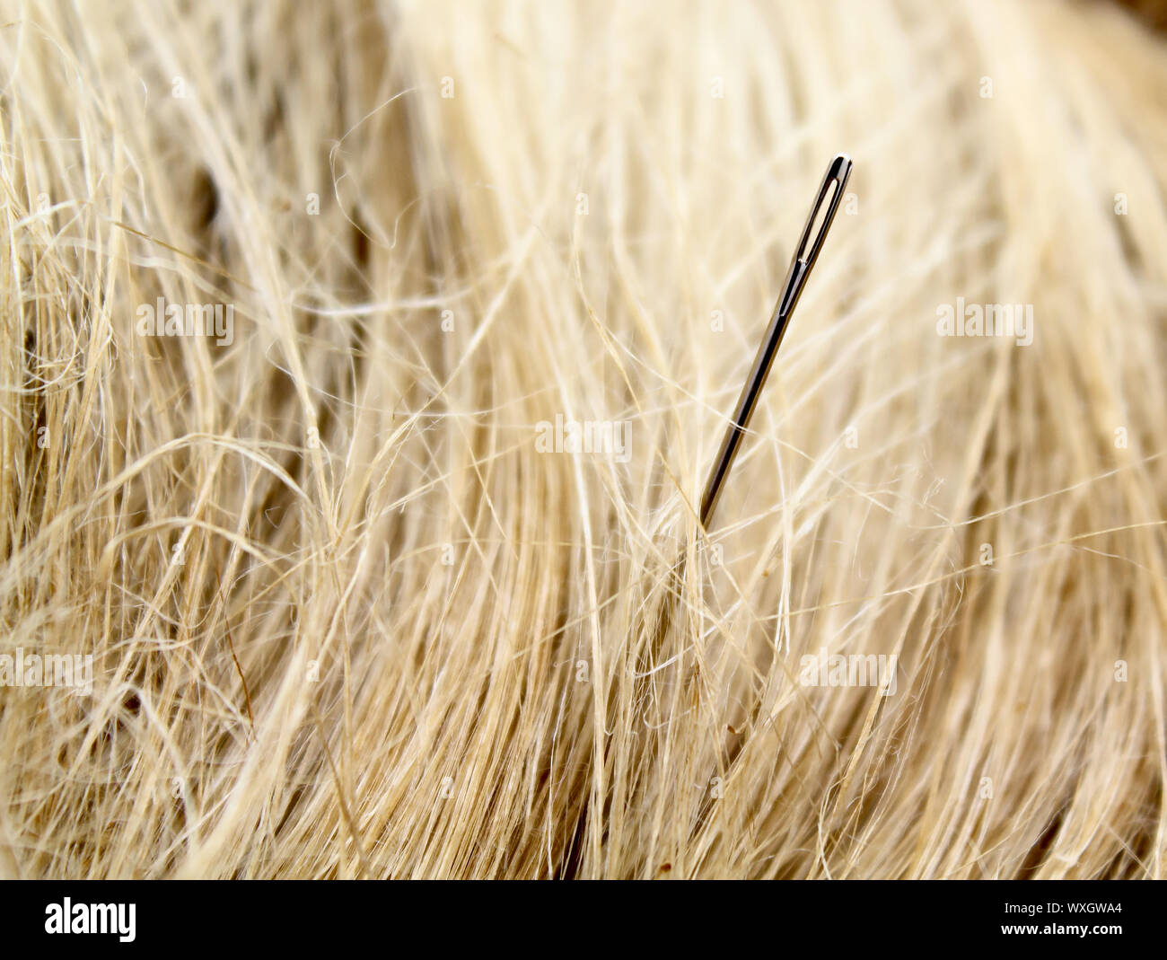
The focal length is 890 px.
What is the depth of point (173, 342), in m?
0.060
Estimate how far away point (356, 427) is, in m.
0.060
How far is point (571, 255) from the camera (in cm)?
6.1
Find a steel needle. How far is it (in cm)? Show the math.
Pixel: (775, 329)
Edge pixels: (701, 524), (845, 156)
Size in the image = √((845 - 701)² + (524 - 156)²) = 395 px
Physical size ≈ 2.5 cm
Depth = focal length · physical size / size in the image = 890 · 2.5 / 395 = 5.6 cm
